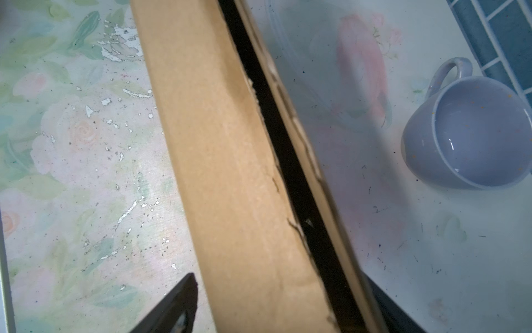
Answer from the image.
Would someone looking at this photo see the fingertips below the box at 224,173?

Yes.

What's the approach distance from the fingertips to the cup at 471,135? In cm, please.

About 18.1 cm.

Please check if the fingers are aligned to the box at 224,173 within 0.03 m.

no

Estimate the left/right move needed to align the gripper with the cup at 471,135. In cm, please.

26.6 cm right or so.

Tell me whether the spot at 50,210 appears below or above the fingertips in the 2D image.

In the 2D image, the spot at 50,210 is above the fingertips.

